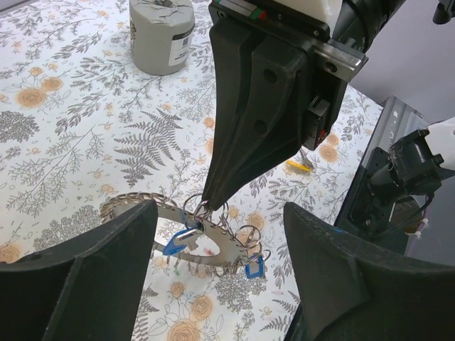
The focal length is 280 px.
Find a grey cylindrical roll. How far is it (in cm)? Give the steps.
Pixel: (162, 32)
Opposite edges: (131, 37), (190, 37)
Apparent size = 190 - 131 = 59 px
Real size ~ 10.3 cm
Distance from the camera = focal length * real size / apparent size = 280 * 10.3 / 59 = 48.9 cm
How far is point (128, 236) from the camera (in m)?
0.106
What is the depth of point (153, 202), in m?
0.146
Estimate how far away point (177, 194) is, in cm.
42.8
